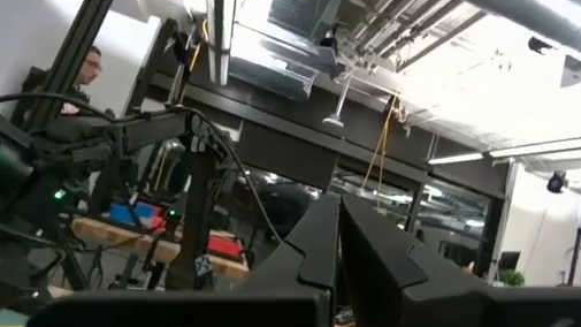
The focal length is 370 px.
[request] Work out whether the surface at column 5, row 222 or the surface at column 168, row 24 is the more distant one.
(1) the surface at column 168, row 24
(2) the surface at column 5, row 222
[reply] 1
[request] Estimate the distance between the camera and the surface at column 526, row 194.
(1) 262 inches
(2) 174 inches
(3) 115 inches
(4) 76 inches
[reply] 2
[request] Which is farther out, the surface at column 414, row 278 or the surface at column 350, row 246?
(1) the surface at column 414, row 278
(2) the surface at column 350, row 246
[reply] 2
[request] depth from camera for the surface at column 423, row 108
(1) 176 inches
(2) 78 inches
(3) 117 inches
[reply] 1
[request] If I drew a straight line from the surface at column 423, row 108 to the surface at column 350, row 246, how long would it be?
(1) 840 inches
(2) 87 inches
(3) 395 inches
(4) 186 inches
[reply] 4
[request] Say how far the surface at column 526, row 194 is from the surface at column 168, row 24.
(1) 83 inches
(2) 180 inches
[reply] 2
